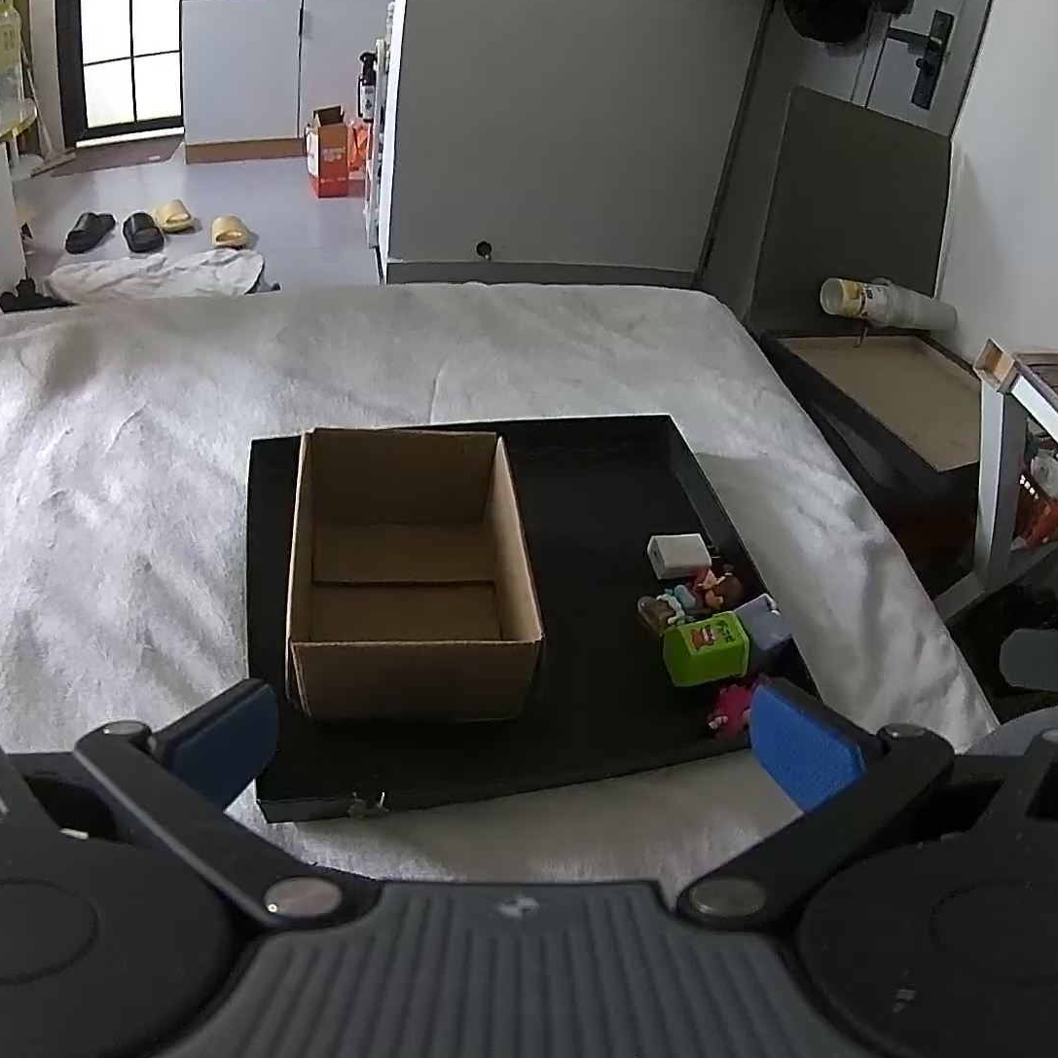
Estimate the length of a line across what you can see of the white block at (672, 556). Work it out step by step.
Real size ≈ 5.2 cm
Edges: (648, 558), (710, 555)
Apparent size = sqrt((710 - 648)^2 + (558 - 555)^2) = 62 px
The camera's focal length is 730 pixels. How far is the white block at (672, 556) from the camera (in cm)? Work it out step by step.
Distance = focal length * real size / apparent size = 730 * 5.2 / 62 = 61.2 cm
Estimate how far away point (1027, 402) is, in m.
0.523
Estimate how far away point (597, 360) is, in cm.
82.0
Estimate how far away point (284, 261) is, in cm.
187.6
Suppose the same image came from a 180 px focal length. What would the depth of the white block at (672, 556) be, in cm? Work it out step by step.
Distance = focal length * real size / apparent size = 180 * 5.2 / 62 = 15.1 cm
